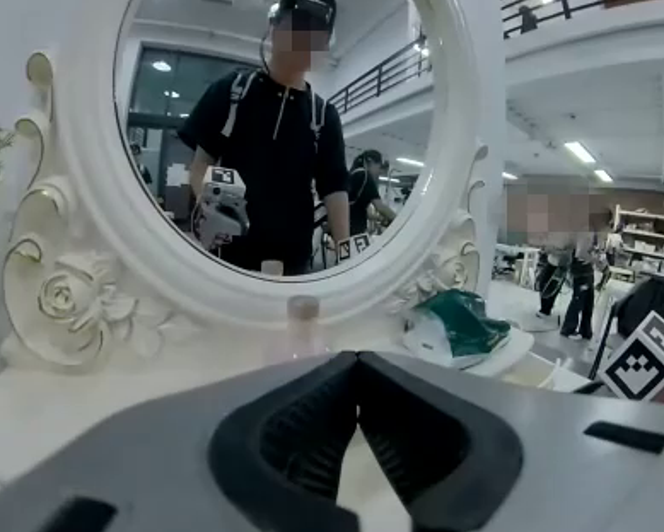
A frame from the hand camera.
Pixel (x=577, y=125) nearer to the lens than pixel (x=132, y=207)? nope
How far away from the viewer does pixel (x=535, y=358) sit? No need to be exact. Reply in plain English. It's roughly 14 inches from the lens.
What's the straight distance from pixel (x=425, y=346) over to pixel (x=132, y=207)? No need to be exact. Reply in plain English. It's about 14 inches.
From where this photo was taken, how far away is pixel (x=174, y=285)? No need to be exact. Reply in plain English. Estimated at 9 inches.
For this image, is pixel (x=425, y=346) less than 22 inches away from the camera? yep
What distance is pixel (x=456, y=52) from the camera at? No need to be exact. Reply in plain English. About 12 inches from the camera.
